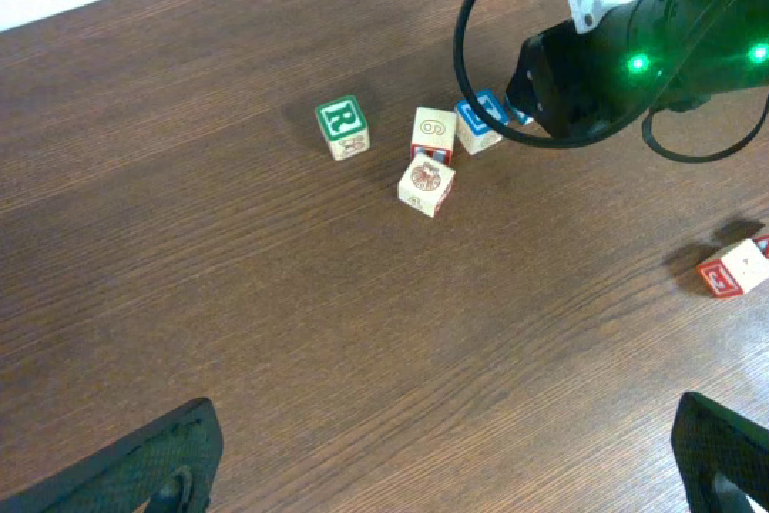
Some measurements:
[request] If the hand keeps moving straight where it points, how far until the fingertips are level with the pale block at (427,180)?
[reply] 9.6 inches
[request] How far across, left or right, is the pale block at (427,180) from the jaws?
[reply] Left: 0.6 inches
